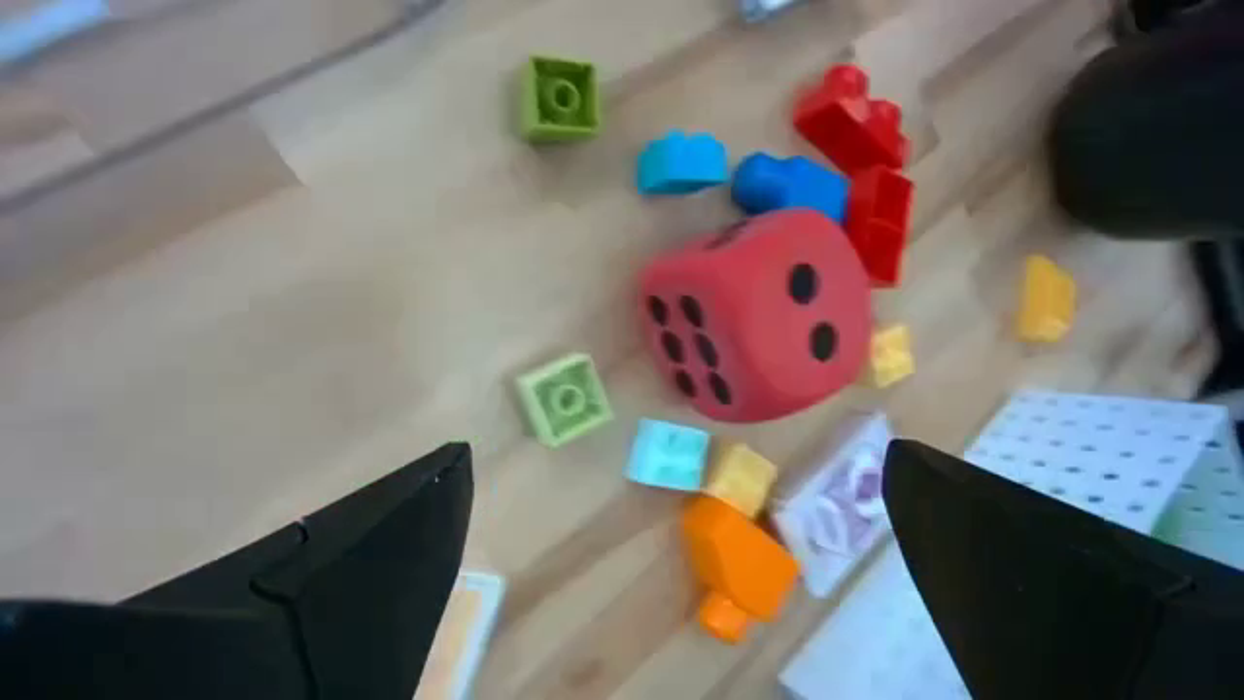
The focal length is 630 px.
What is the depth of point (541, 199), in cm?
29.7
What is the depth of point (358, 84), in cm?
25.9
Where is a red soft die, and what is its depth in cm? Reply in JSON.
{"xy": [753, 298], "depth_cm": 25.7}
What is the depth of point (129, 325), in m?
0.227
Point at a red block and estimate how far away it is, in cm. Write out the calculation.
Location: (848, 123)
Edges: (817, 88), (896, 168)
Span in pixels = √((896 − 817)² + (168 − 88)²) = 112 px
True span ≈ 6.6 cm
Distance = focal length × true span / span in pixels = 630 × 6.6 / 112 = 37.1 cm
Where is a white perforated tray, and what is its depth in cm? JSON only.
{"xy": [1134, 457], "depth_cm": 36.5}
